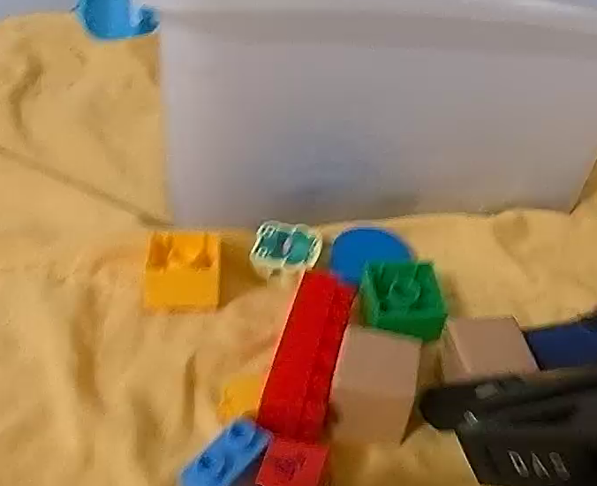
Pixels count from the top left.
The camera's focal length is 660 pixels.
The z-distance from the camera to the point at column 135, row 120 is 408 mm.
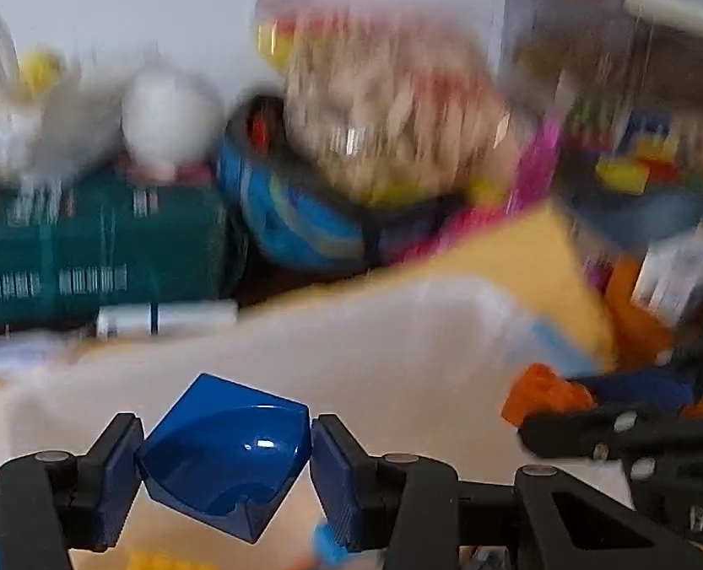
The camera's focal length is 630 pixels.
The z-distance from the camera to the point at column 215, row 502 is 130 mm.
